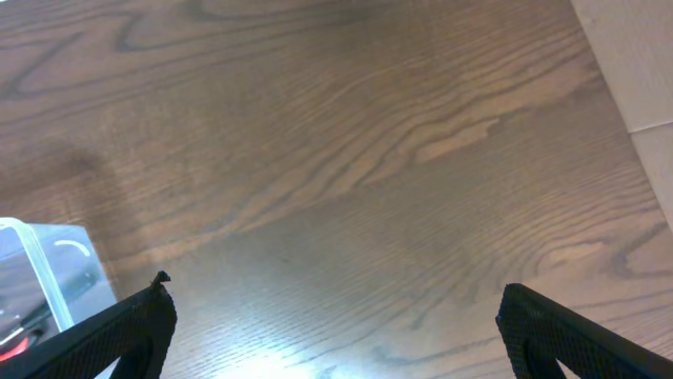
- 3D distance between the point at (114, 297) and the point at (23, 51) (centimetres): 30.3
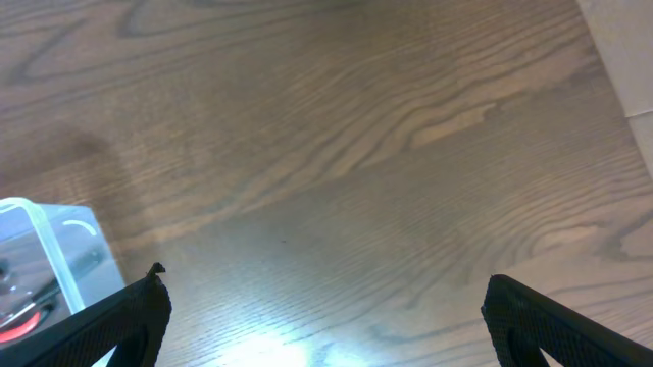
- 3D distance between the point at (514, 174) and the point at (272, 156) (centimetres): 29.9
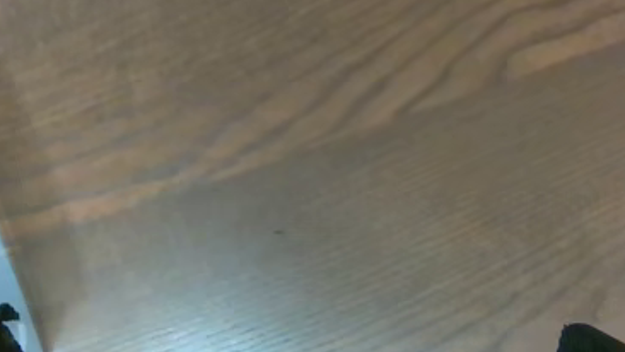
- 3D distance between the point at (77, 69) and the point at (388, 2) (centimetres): 22.6
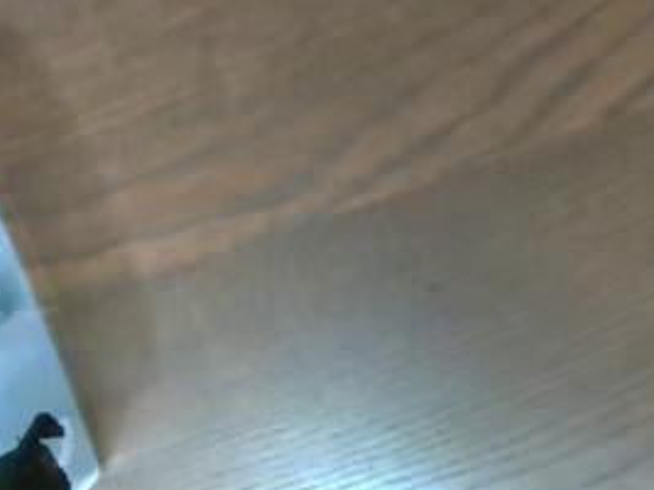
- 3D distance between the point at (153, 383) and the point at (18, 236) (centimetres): 10.1
